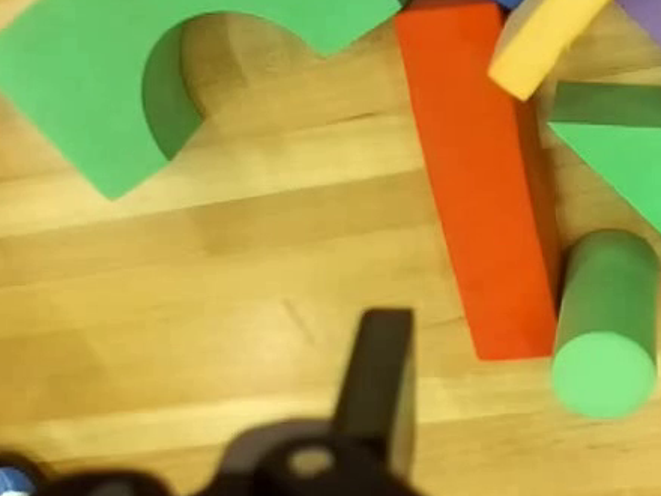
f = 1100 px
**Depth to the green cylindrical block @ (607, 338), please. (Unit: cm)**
38.3

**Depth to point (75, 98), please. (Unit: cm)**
43.5

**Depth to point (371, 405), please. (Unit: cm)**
12.8

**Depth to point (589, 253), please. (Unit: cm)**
43.3

